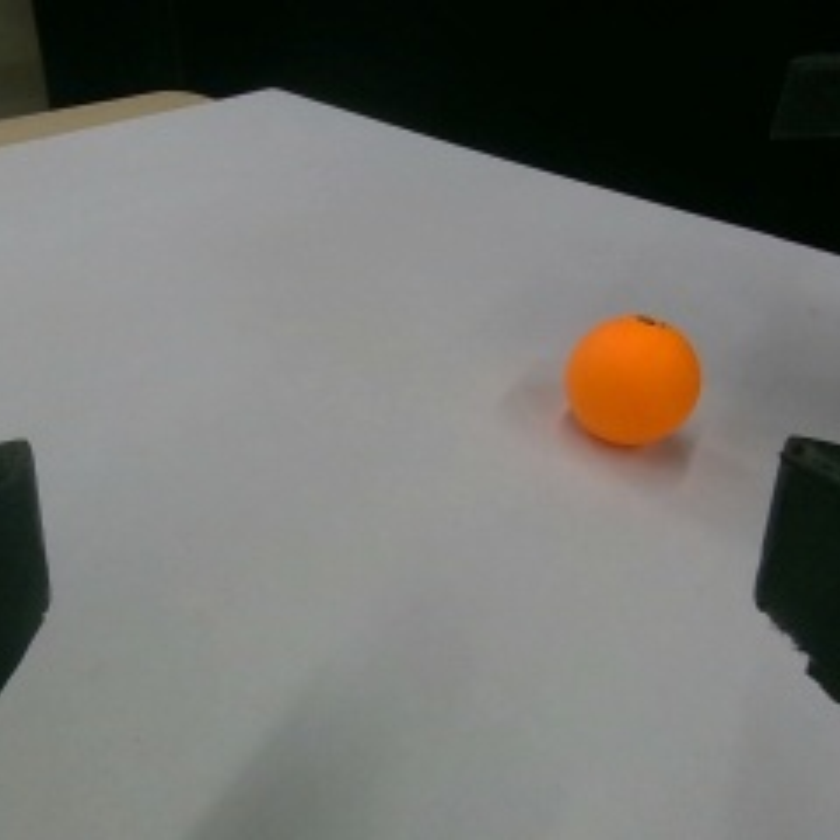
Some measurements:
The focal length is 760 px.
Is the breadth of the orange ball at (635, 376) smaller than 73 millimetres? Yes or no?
yes
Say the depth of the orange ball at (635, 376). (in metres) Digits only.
0.221
